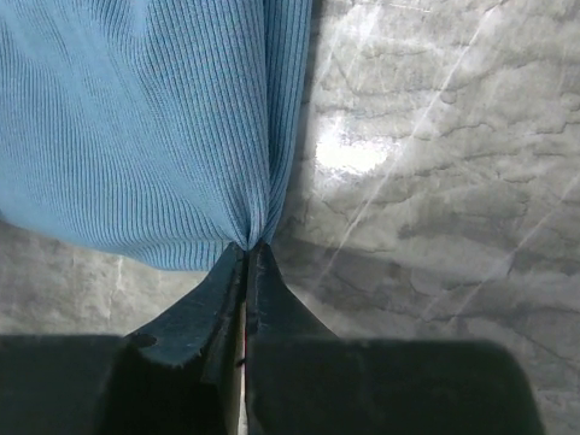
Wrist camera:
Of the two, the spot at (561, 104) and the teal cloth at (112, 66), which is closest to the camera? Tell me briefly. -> The spot at (561, 104) is nearer the lens.
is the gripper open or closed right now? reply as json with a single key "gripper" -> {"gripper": "closed"}
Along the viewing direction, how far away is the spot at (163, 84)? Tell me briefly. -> The spot at (163, 84) sits about 13 cm away.
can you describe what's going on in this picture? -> a dark gripper at the bottom of the view is pinching a piece of blue ribbed fabric, which bunches up where it's held. the fabric spreads out toward the upper left over a shiny grey surface with a stone-like pattern. a bright light reflects off the surface near the middle.
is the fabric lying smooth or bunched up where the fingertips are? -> bunched up
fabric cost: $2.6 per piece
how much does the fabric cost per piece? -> the fabric costs $2.6 per piece.
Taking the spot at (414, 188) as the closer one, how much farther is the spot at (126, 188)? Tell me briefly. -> The spot at (126, 188) sits 3 cm further back.
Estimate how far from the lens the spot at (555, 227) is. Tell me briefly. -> Depth: 11 cm.
